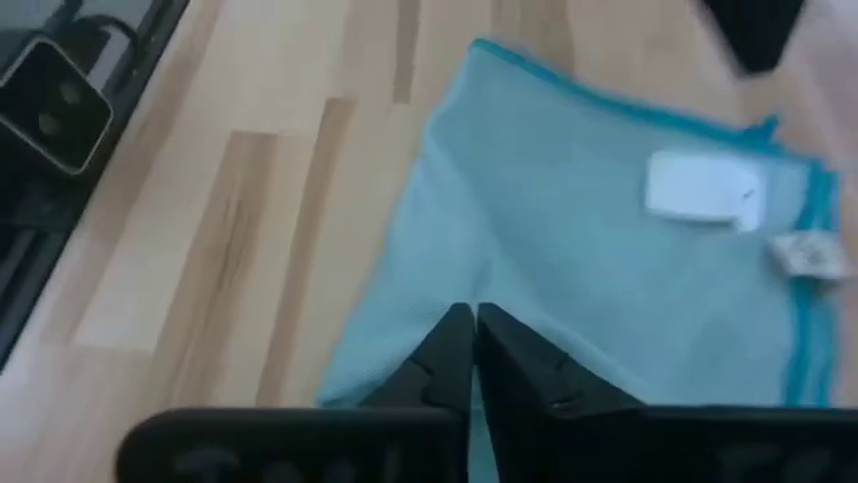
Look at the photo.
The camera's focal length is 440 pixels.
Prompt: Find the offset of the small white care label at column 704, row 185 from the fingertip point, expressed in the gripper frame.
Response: 12.0 cm right, 0.9 cm up and 10.9 cm forward, relative to the hand.

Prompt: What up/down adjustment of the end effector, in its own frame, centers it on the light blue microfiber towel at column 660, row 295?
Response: The gripper's vertical error to the light blue microfiber towel at column 660, row 295, expressed in its own frame, is 2.8 cm down.

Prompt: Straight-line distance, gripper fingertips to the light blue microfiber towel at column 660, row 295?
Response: My estimate: 11.1 cm.

